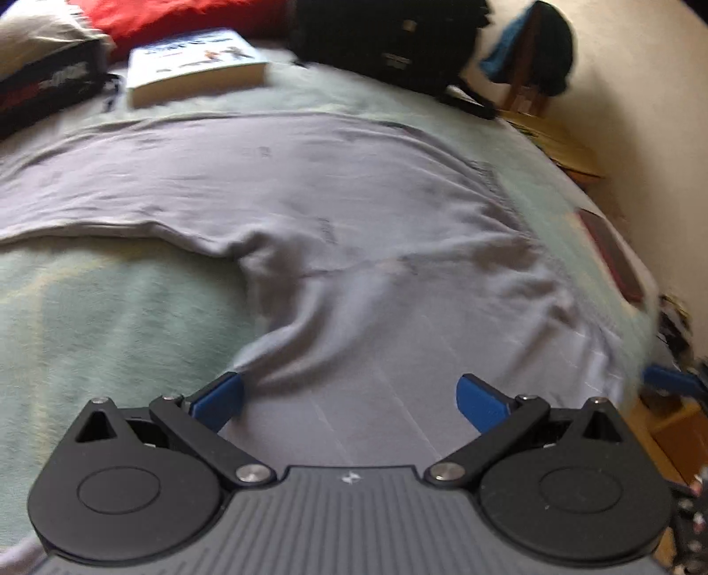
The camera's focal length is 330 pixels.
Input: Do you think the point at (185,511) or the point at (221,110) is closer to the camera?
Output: point at (185,511)
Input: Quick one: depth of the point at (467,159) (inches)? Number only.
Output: 12.7
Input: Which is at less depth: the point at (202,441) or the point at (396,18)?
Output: point at (202,441)
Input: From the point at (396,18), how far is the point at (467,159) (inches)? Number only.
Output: 12.9
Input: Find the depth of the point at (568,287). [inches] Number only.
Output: 10.0
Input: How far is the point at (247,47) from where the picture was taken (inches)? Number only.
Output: 14.8
